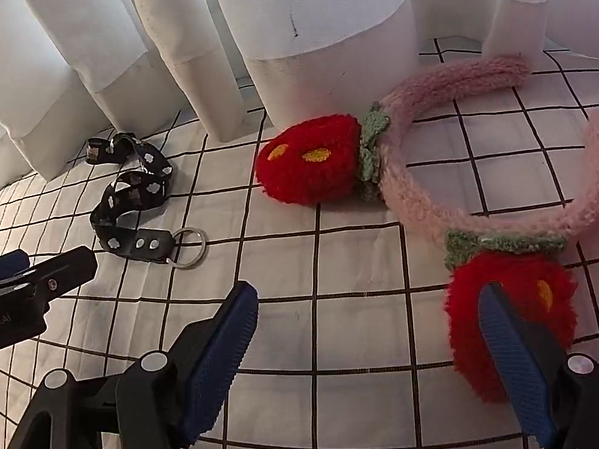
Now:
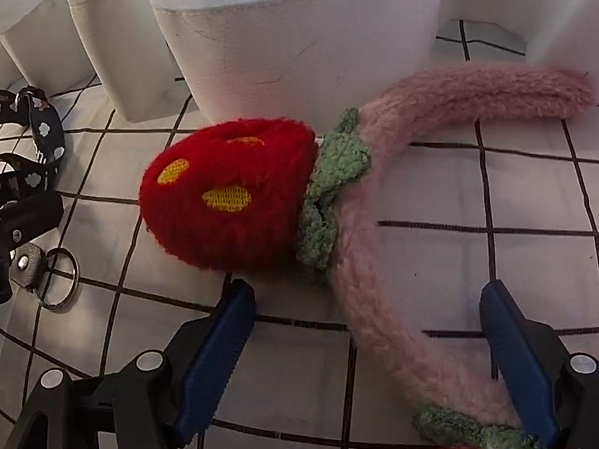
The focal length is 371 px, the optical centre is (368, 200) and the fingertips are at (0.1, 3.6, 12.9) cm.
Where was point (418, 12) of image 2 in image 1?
[404, 40]
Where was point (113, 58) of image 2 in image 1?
[208, 98]
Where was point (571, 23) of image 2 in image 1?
[497, 23]
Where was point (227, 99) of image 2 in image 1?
[300, 110]
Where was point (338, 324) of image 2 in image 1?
[390, 222]
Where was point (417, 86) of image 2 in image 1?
[410, 83]
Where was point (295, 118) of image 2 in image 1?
[343, 113]
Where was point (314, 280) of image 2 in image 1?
[372, 196]
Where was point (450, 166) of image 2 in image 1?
[441, 129]
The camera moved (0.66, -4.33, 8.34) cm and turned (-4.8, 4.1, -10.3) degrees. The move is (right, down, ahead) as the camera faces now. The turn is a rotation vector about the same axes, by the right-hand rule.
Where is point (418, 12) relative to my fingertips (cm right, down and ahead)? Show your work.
Match in image 1: (404, 40)
Lens distortion: too large to triangulate
Depth by eye ≈ 13.6 cm
Right of the camera ≈ 2.0 cm
Down from the camera ≈ -7.7 cm
Offset = (right, down, depth) - fingertips = (2.0, -7.7, 13.6) - (0.1, 3.6, 12.9) = (1.9, -11.3, 0.7) cm
Between the fingers? no
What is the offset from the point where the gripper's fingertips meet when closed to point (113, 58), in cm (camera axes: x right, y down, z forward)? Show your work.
Match in image 1: (208, 98)
Lens distortion: too large to triangulate
Depth by eye ≈ 12.9 cm
Right of the camera ≈ -11.6 cm
Down from the camera ≈ -6.4 cm
Offset = (right, down, depth) - fingertips = (-11.6, -6.4, 12.9) - (0.1, 3.6, 12.9) = (-11.7, -10.0, 0.0) cm
Between the fingers? no
